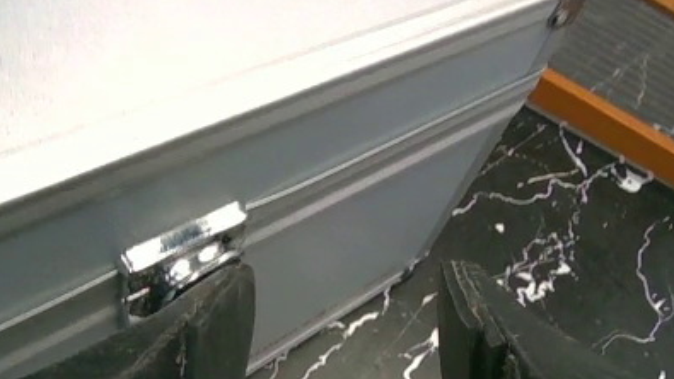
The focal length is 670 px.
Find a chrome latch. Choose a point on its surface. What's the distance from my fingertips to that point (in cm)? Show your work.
Where the fingertips would meet: pixel (343, 273), depth: about 14.9 cm
Chrome latch: pixel (183, 251), depth: about 13.9 cm
Ahead = object depth - fingertip depth = 13.9 - 14.9 = -1.0 cm
Right of the fingertips: about -3.3 cm
Down from the fingertips: about -0.6 cm
Straight-line distance = sqrt(ahead^2 + right^2 + down^2) = sqrt((-1.0)^2 + (-3.3)^2 + (-0.6)^2) = 3.5 cm
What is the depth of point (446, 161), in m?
0.213
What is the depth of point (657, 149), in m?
0.365
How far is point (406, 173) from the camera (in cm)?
19.8
